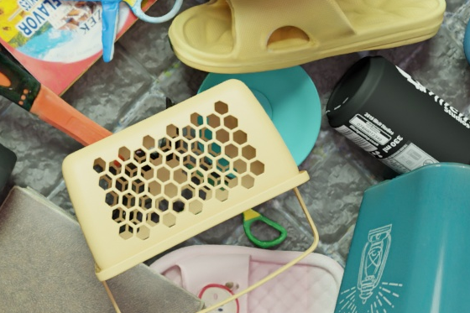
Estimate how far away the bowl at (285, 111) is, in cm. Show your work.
Endpoints: (208, 74), (312, 149)
Actual span ≈ 12.3 cm
Span in pixels = √((312 − 208)² + (149 − 74)²) = 128 px
Focal length ≈ 770 px
Depth = focal length × actual span ÷ span in pixels = 770 × 12.3 ÷ 128 = 74.0 cm
